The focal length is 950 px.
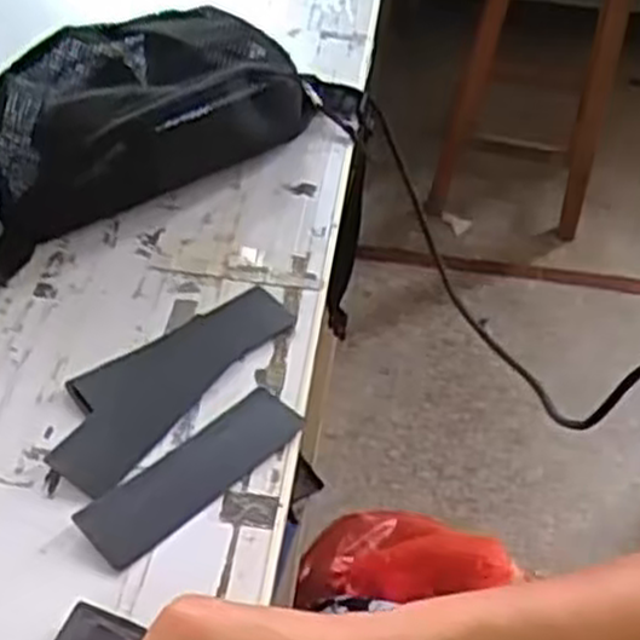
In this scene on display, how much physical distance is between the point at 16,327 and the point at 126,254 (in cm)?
9.7

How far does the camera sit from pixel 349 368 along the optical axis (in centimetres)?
161.7

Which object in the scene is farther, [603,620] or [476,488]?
[476,488]

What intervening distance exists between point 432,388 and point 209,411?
3.489ft

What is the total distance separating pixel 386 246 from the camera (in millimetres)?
1832

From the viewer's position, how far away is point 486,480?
149.6 cm

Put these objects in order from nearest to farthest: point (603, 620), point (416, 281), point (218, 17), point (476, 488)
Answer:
point (603, 620), point (218, 17), point (476, 488), point (416, 281)

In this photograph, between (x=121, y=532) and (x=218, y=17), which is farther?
(x=218, y=17)

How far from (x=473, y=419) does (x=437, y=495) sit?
0.555 feet

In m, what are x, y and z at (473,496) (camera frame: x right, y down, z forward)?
(0.242, 0.278, 1.481)

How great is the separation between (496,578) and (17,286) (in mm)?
681

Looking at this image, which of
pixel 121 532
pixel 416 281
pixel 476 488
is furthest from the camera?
pixel 416 281

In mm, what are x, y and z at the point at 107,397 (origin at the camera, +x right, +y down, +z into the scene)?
(-134, 49, 591)

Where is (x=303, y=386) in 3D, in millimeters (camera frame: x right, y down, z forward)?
(-11, 44, 617)

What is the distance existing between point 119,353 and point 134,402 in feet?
0.148

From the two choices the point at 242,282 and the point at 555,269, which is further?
the point at 555,269

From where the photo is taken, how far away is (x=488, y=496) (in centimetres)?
148.0

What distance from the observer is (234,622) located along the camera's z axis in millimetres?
323

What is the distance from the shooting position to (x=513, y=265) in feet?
6.062

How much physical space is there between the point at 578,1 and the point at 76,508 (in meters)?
1.873

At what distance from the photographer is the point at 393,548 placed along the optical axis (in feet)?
4.010

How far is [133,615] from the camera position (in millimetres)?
506

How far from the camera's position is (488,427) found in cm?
157.3
